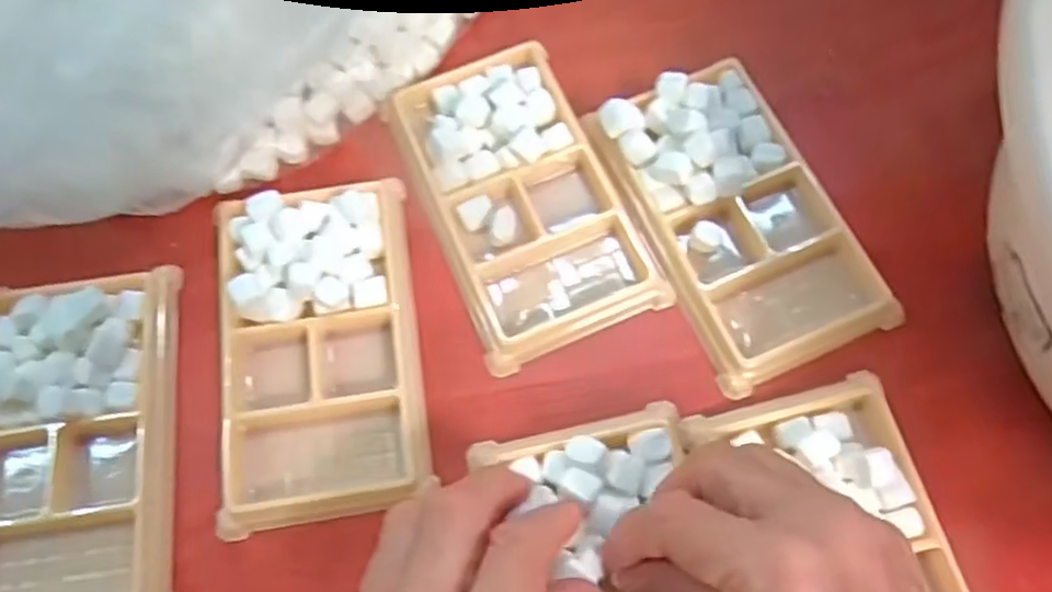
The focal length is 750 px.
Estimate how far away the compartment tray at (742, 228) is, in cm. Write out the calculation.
Endpoints: (662, 72), (812, 361)
Physical span ≈ 13.2 cm
Apparent span = √((812 − 662)² + (361 − 72)²) = 326 px
Distance = focal length × physical span ÷ apparent span = 750 × 13.2 ÷ 326 = 30.4 cm
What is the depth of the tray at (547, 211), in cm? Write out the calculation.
Endpoints: (467, 65), (583, 338)
Physical span ≈ 12.5 cm
Apparent span = √((583 − 467)² + (338 − 65)²) = 297 px
Distance = focal length × physical span ÷ apparent span = 750 × 12.5 ÷ 297 = 31.6 cm
